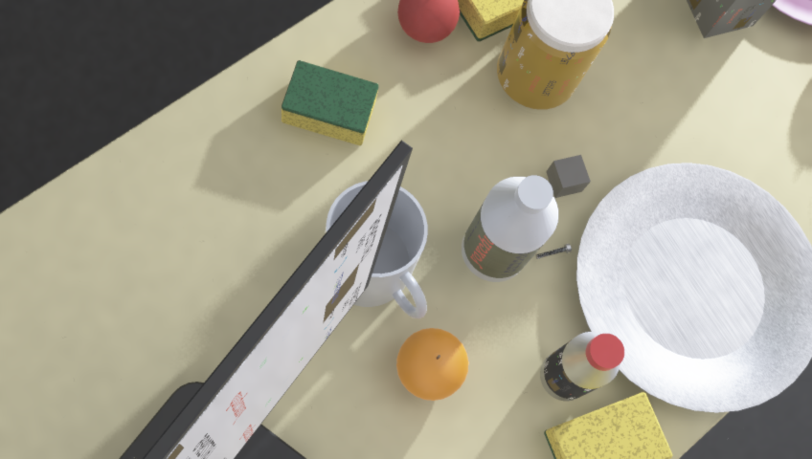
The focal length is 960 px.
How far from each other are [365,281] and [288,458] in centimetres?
19.8

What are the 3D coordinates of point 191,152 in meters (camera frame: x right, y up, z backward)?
(-0.213, 0.077, -0.950)

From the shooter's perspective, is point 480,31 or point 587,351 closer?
point 587,351

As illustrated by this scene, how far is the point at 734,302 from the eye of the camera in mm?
965

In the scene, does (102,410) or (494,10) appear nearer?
(102,410)

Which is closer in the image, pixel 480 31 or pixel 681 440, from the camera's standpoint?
pixel 681 440

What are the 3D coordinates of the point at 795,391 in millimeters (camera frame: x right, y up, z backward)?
(740, -308, -1818)

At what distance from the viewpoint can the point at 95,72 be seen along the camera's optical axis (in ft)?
4.78

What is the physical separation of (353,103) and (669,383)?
410mm

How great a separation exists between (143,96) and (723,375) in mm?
1086

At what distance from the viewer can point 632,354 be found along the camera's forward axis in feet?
3.04

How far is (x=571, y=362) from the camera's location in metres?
0.83

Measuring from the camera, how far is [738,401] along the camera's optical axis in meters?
0.92

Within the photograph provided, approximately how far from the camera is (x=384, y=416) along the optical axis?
893 millimetres

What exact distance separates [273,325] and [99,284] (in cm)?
45.1

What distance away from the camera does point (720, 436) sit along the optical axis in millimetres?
1774

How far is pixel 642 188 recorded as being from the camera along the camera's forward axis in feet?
3.21
